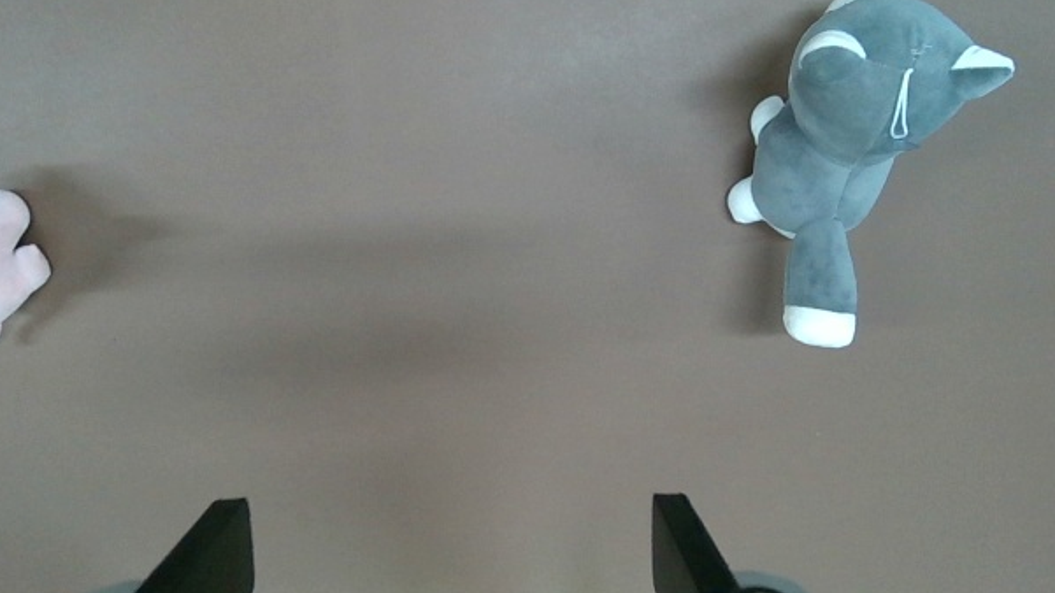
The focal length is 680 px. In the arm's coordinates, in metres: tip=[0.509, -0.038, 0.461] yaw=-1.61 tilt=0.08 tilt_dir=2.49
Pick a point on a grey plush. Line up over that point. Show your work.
Grey plush: at (854, 142)
Spot straight below the gripper: (502, 233)
Error right in the picture ~ 0.252 m
Error up in the picture ~ 0.079 m
Picture right, in the arm's axes = (cos(yaw), sin(yaw)) = (cos(-1.61), sin(-1.61)) = (-0.039, -0.999)
Picture up, in the arm's axes = (-sin(yaw), cos(yaw)) = (0.999, -0.039)
Move = error right * picture right + error up * picture up = 0.252 * (-0.039, -0.999) + 0.079 * (0.999, -0.039) = (0.069, -0.255) m
New position = tip + move = (0.509, -0.038) + (0.069, -0.255) = (0.578, -0.293) m
Distance to move = sqrt(0.069**2 + (-0.255)**2) = 0.264 m
Lined up before moving (within 0.02 m)? 0.264 >= 0.02, so no
